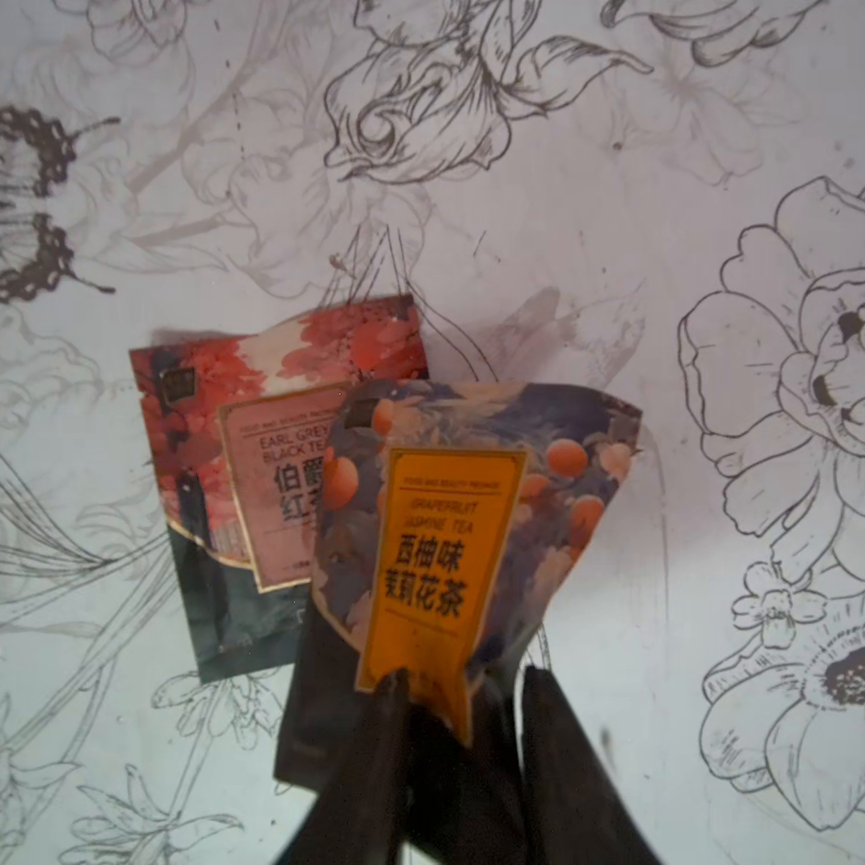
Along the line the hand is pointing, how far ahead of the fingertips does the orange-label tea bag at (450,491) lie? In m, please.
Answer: 0.020
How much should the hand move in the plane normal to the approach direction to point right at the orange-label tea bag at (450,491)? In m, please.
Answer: left: 0.004, up: 0.033
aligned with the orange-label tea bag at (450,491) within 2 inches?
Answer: Yes
